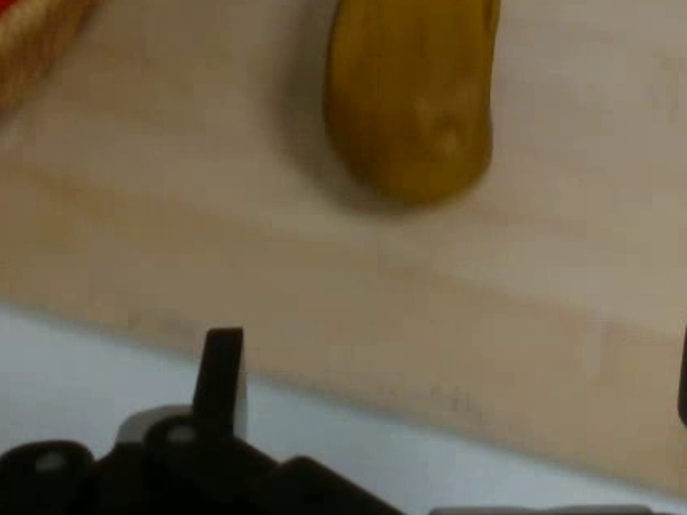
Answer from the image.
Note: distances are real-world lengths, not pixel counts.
Query: Calculate the distance from point (228, 113) to point (363, 191).
Result: 51 mm
Query: From where this photo was taken, how far away is point (648, 56)?
Result: 338 mm
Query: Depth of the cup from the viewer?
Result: No cup in view, so I can't say.
Query: At which pixel can you see the potato, and how far away, in millimeters?
Result: (414, 51), 288 mm
